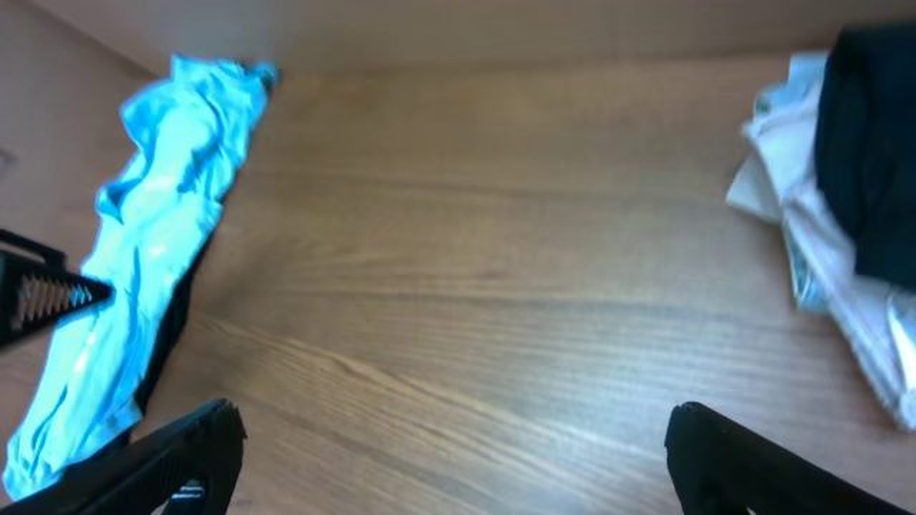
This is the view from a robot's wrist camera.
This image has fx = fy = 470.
> What's the approach-axis offset to the black garment at <866, 116> from the fingertips?
[A] 0.43 m [B] 0.22 m
[B] 0.22 m
> how far to strafe and how far to raise or lower to aim at the black garment at <866, 116>
[A] 0.25 m right, 0.03 m up [B] 0.25 m right, 0.03 m down [C] 0.25 m left, 0.03 m down [D] 0.25 m left, 0.03 m up
[A] 0.25 m right, 0.03 m up
